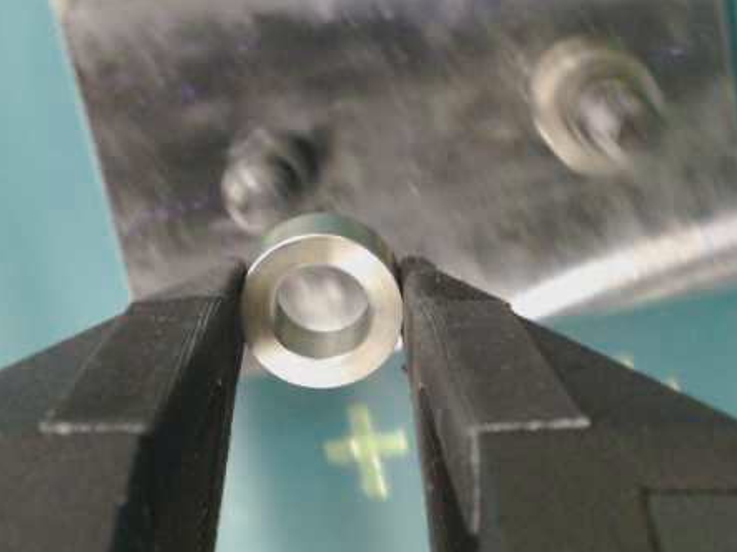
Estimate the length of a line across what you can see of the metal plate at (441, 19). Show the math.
Real size ≈ 14.6 cm
Edge pixels: (104, 188), (731, 61)
Size in pixels = sqrt((731 - 104)^2 + (188 - 61)^2) = 640 px
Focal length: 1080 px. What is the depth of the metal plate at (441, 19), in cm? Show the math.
Distance = focal length * real size / size in pixels = 1080 * 14.6 / 640 = 24.6 cm
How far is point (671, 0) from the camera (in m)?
0.24
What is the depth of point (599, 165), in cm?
21.9
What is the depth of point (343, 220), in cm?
16.1
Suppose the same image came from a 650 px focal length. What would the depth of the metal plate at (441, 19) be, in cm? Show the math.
Distance = focal length * real size / size in pixels = 650 * 14.6 / 640 = 14.8 cm
